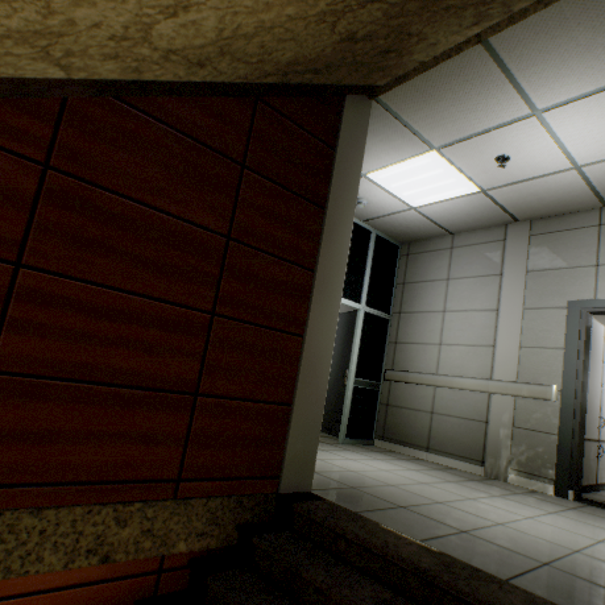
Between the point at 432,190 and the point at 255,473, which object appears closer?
the point at 255,473

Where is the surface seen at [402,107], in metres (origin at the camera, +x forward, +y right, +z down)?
(3.76, 0.90, -1.72)

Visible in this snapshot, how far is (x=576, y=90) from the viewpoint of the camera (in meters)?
3.16

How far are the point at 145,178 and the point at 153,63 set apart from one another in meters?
0.59

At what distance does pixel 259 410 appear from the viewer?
2848 millimetres

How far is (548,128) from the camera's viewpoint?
12.0 feet

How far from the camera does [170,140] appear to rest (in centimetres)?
257

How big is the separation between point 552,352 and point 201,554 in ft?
14.0

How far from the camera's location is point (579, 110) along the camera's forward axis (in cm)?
335

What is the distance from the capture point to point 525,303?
512cm

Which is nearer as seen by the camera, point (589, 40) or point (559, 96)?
point (589, 40)

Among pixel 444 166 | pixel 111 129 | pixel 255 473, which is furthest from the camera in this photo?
pixel 444 166

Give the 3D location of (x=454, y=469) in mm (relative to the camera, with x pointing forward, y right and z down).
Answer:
(5074, 1913, 2104)

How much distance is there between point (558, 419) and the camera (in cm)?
448

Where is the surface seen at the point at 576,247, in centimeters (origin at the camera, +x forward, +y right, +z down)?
(481, 327, -65)

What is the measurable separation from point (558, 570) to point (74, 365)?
2754 millimetres

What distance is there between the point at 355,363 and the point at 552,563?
4.06 metres

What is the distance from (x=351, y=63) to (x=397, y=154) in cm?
186

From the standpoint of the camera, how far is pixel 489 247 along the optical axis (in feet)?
18.7

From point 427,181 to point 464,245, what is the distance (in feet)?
5.14

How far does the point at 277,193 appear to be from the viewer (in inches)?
119

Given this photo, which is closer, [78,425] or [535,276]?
[78,425]

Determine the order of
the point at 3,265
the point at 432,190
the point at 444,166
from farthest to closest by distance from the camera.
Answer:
the point at 432,190 → the point at 444,166 → the point at 3,265
